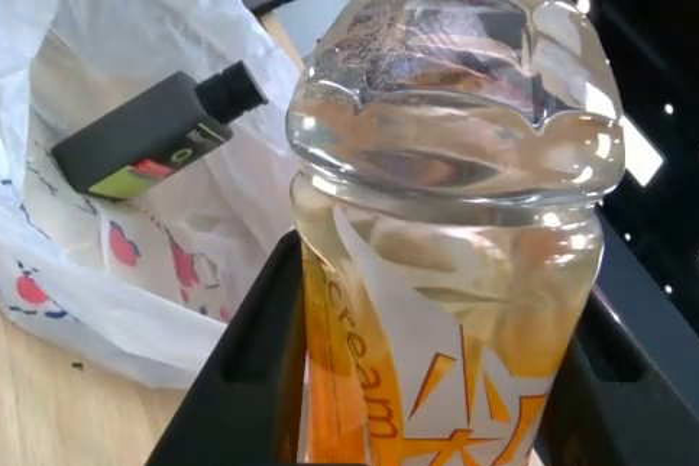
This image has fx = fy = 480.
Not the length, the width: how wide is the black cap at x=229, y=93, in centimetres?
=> My estimate is 3 cm.
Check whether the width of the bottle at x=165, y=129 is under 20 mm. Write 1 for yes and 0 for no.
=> 0
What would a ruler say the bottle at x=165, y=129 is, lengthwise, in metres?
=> Estimated 0.12 m.
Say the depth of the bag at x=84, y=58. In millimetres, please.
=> 315 mm from the camera.
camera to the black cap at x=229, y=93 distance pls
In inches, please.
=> It's roughly 12 in from the lens.
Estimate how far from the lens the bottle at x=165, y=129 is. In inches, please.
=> It's roughly 11 in from the lens.
